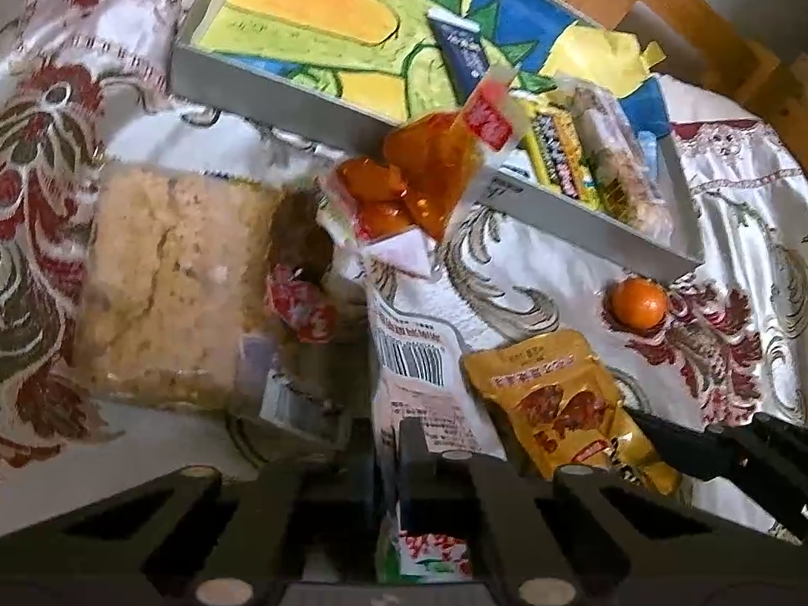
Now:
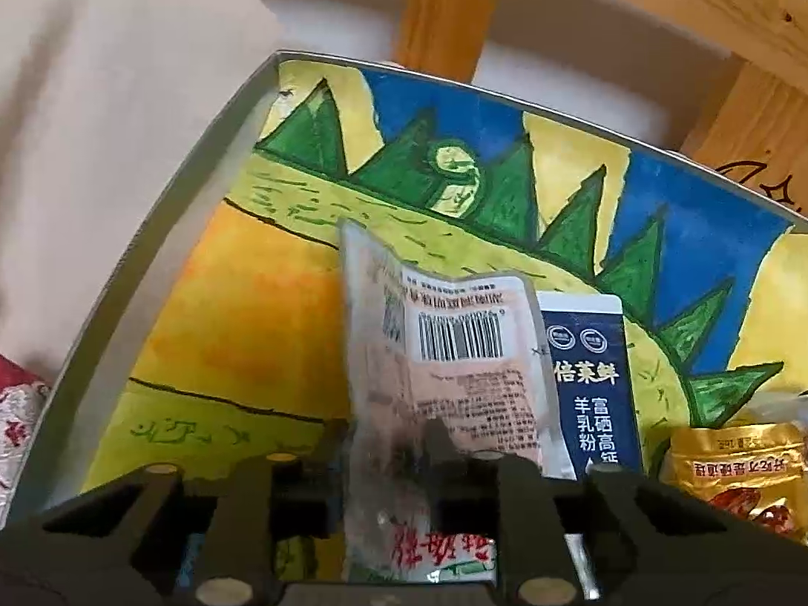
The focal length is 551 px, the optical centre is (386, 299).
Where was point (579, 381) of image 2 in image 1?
[461, 45]
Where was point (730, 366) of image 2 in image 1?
[540, 73]
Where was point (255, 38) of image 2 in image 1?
out of view
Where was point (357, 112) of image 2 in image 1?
out of view
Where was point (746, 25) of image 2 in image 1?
out of view
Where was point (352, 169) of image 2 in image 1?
out of view
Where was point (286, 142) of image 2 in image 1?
out of view
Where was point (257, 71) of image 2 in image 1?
out of view
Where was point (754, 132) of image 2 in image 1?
out of view
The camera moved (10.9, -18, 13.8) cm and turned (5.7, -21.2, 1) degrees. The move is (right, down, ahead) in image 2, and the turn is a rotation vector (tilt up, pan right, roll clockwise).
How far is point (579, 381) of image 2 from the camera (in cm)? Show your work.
Same point in image 1: (461, 45)
Lens distortion: too large to triangulate
Estimated depth ≈ 19.7 cm
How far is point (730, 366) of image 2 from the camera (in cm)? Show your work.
Same point in image 1: (540, 73)
Lens distortion: too large to triangulate
Estimated depth ≈ 21.5 cm
